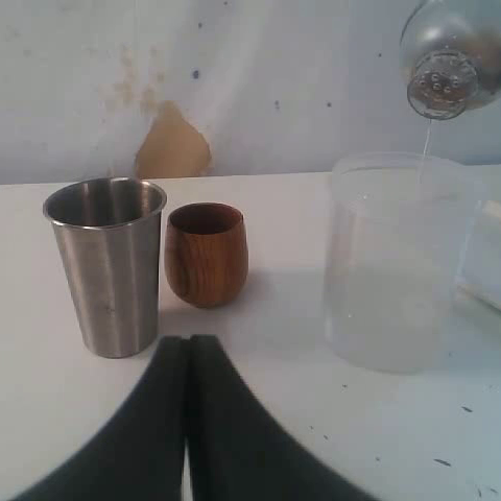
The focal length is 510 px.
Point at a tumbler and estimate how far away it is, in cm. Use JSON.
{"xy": [109, 266], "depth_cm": 35.0}
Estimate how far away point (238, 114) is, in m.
0.717
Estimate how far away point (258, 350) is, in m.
0.411
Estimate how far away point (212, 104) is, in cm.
70.8
